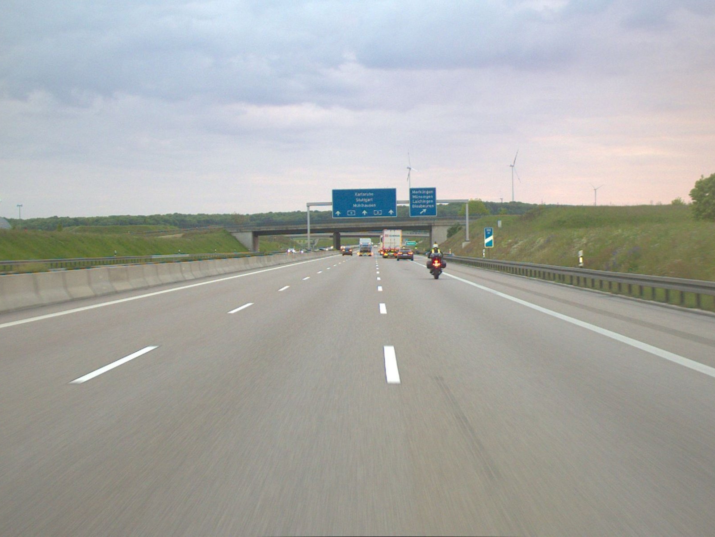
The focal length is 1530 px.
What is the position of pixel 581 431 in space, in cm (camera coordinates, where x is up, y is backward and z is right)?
(-134, -1265, 185)

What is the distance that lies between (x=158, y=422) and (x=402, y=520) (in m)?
5.09

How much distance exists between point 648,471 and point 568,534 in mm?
2438

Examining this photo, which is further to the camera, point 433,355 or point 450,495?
point 433,355

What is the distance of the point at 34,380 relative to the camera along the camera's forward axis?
56.3 feet

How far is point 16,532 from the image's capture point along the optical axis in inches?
323

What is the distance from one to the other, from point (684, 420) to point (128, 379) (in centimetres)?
659

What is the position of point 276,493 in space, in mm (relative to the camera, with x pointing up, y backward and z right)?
(-1374, -9445, -499)

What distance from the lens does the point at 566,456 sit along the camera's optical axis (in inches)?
441

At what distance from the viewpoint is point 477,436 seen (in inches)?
484

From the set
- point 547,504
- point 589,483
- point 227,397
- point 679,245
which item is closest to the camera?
point 547,504

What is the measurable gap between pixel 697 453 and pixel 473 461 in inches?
69.5

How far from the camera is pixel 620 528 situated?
8.32 m

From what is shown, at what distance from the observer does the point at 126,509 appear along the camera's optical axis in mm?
8918

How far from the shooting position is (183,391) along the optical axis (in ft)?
52.6

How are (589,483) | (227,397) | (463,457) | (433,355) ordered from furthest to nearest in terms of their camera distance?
(433,355) → (227,397) → (463,457) → (589,483)

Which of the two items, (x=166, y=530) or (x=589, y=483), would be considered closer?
(x=166, y=530)

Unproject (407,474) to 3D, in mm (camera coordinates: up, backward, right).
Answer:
(-1371, -10283, 338)

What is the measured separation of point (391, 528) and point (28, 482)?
2804 mm

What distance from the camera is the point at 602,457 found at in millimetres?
11183

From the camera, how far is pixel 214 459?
11.0 meters

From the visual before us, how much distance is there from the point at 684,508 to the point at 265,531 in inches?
99.6
